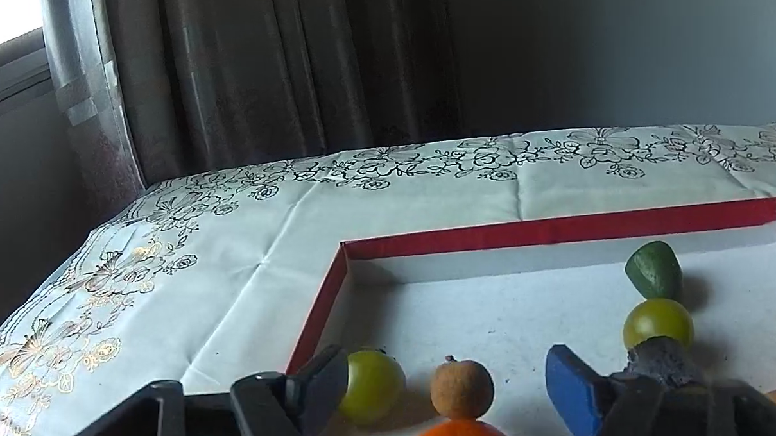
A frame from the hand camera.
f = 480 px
Q1. Looking at this photo, is the small brown fruit at pixel x=462, y=385 or the green fruit at pixel x=658, y=316 farther from where the picture was taken?
A1. the green fruit

Q2. How far does the camera sit from the tray at pixel x=773, y=275 (inches)?
A2. approximately 10.0 in

Q3. The small brown fruit at pixel x=462, y=385 — how wide is it in reality (inches)?
A3. approximately 1.0 in

